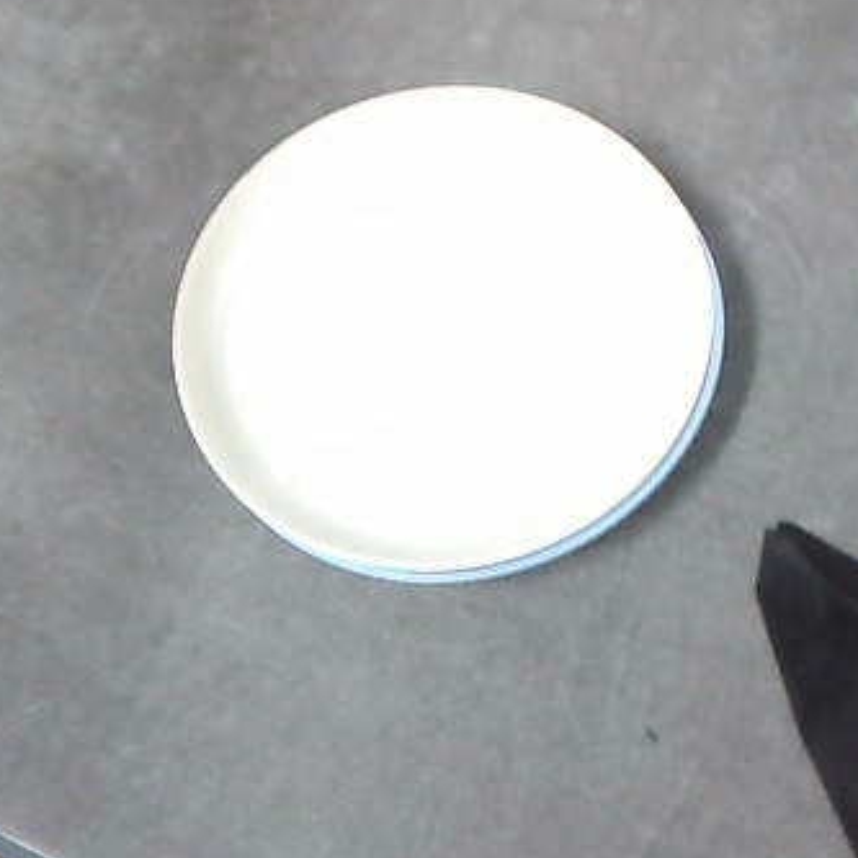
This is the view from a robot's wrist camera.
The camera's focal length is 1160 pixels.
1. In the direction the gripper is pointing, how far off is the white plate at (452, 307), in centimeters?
33.0
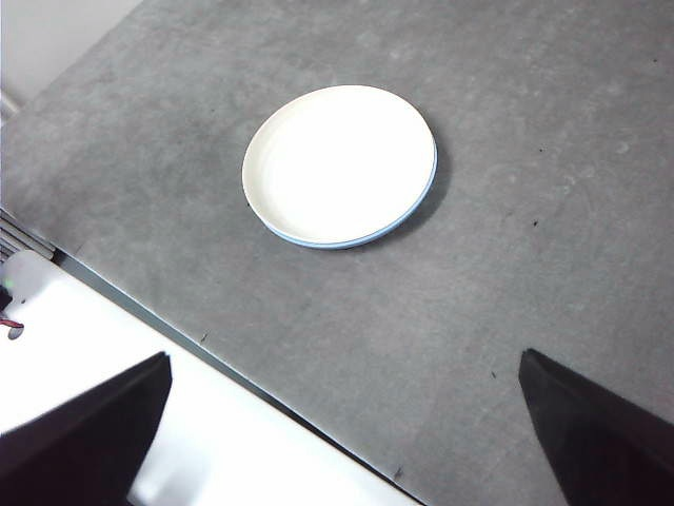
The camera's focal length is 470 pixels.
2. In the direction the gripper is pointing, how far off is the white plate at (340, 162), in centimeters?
41.4
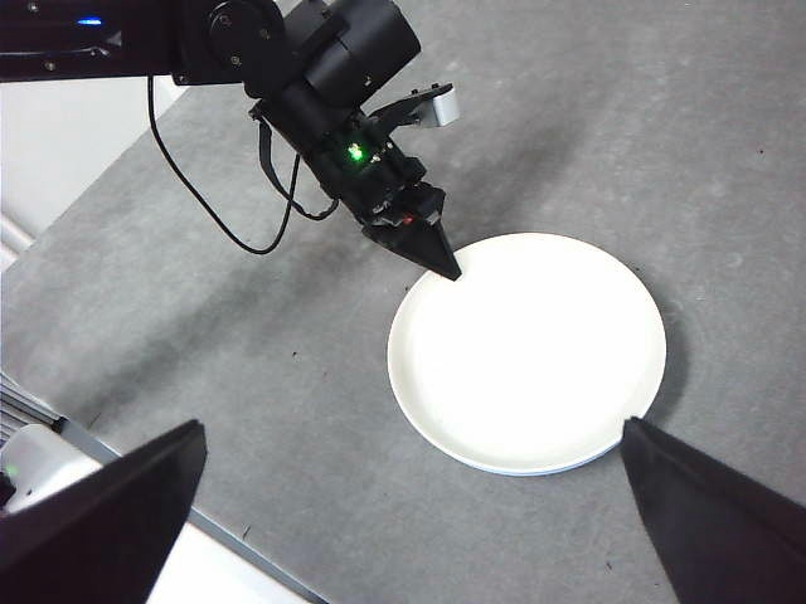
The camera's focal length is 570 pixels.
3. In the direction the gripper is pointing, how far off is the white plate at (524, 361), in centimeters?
30.0
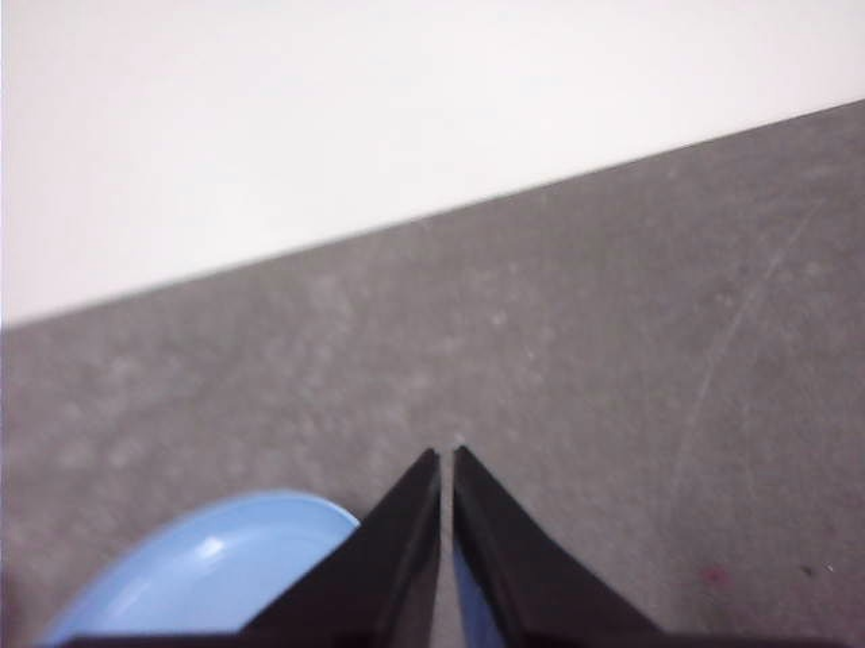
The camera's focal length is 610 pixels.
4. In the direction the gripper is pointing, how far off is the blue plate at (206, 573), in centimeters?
17.1
